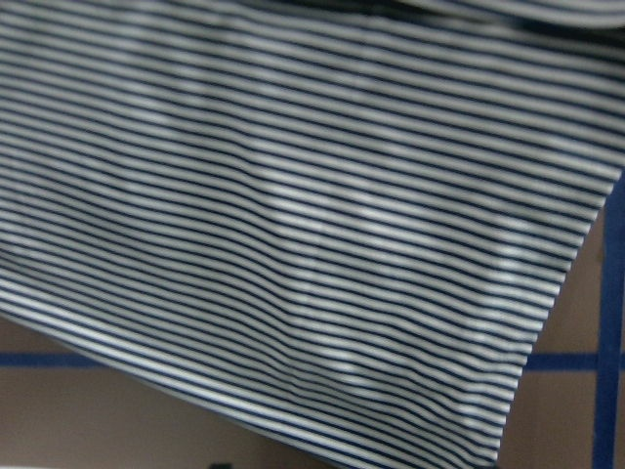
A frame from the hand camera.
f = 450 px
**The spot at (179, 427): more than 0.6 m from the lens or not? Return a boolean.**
False

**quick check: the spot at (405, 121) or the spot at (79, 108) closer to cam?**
The spot at (405, 121)

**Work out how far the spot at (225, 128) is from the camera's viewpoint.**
Approximately 0.240 m

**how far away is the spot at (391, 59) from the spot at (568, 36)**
Approximately 0.077 m

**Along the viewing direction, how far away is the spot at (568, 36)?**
Approximately 0.196 m

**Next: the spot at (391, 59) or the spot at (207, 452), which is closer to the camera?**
The spot at (391, 59)

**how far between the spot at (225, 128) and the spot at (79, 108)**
Approximately 0.089 m

